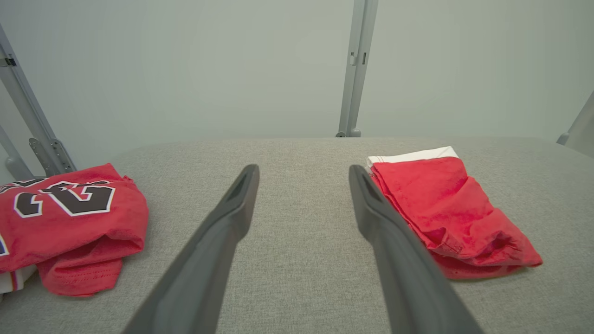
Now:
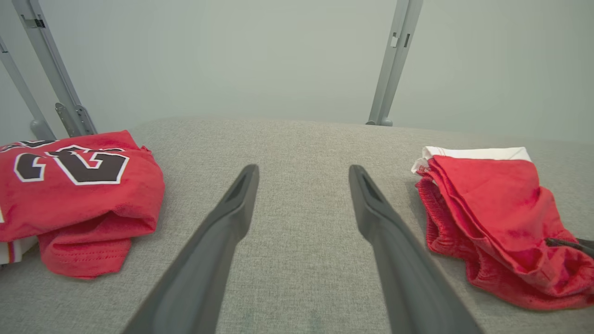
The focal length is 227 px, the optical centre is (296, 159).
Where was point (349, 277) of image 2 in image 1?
[311, 270]
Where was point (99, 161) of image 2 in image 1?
[89, 194]
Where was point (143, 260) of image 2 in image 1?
[134, 276]
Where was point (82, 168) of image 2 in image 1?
[75, 201]
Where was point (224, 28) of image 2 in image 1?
[195, 57]
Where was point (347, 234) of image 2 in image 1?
[310, 236]
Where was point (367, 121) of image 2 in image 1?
[337, 133]
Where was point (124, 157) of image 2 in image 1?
[111, 188]
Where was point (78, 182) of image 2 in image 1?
[72, 213]
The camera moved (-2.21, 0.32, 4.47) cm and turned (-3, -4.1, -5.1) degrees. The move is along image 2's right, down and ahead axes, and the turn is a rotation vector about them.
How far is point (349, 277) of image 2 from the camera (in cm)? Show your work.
Match in image 1: (311, 270)
Lens distortion: small
Corrected for the turn = (311, 270) rotated by (3, 4.1, 5.1) degrees = (318, 258)
Disparity in x = 318 - 349 = -31 px
Pixels from centre = 318 - 296 = 22 px
Depth = (focal length * move right - pixels from centre * move ahead) / disparity = (227 * (-2.21) - 22 * 4.47) / (-31) = (-501.67 - 98.34) / (-31) = -600.01 / (-31) = 19.4 cm
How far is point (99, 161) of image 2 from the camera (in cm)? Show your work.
Match in image 1: (89, 194)
Lens distortion: too large to triangulate
Depth by eye ~ 19.6 cm
